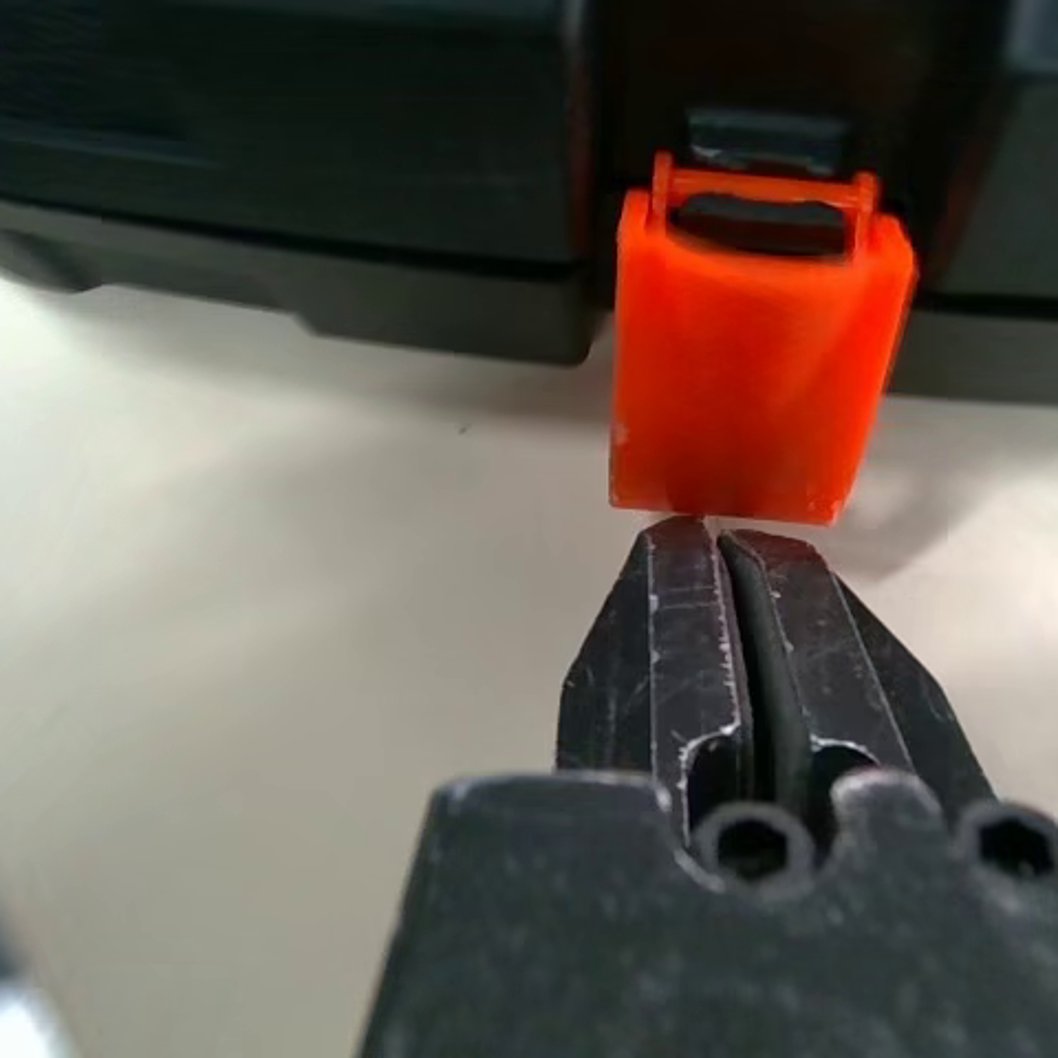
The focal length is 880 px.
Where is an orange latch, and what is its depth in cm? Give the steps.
Position in the image: (768, 351)
Edges: (744, 517), (774, 177)
Size in the image = sqrt((774 - 744)**2 + (517 - 177)**2) = 341 px
Real size ~ 3.5 cm
Distance = focal length * real size / size in the image = 880 * 3.5 / 341 = 9.0 cm
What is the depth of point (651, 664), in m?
0.068
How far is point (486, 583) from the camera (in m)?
0.109
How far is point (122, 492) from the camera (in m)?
0.115
